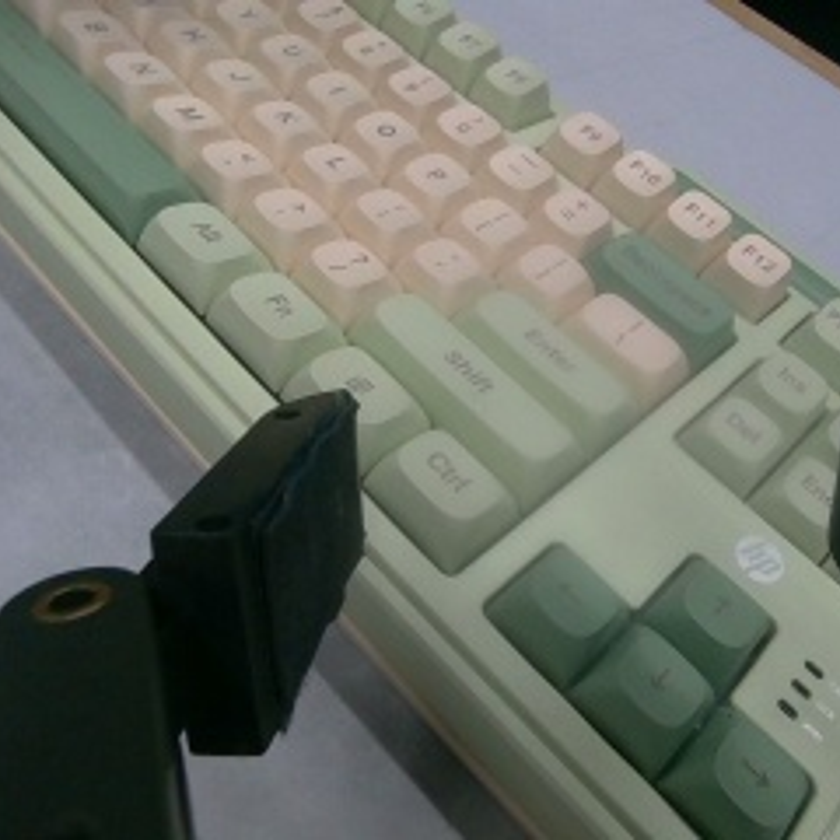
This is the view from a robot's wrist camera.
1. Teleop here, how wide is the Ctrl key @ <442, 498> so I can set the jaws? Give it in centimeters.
2.2 centimeters
